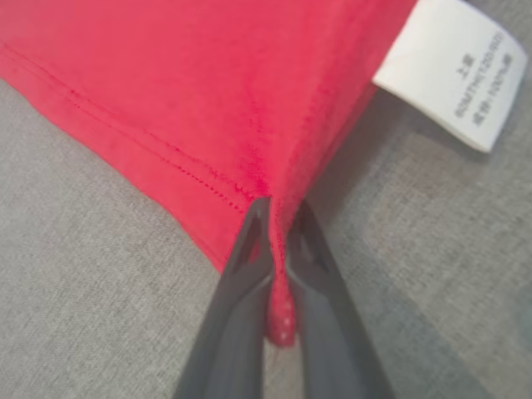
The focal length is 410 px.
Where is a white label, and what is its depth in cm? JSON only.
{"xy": [450, 67], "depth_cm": 9.4}
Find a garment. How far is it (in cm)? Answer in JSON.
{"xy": [220, 12], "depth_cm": 15.5}
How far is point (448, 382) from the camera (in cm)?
9.4
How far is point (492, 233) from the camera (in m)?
0.099
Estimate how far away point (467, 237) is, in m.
0.101
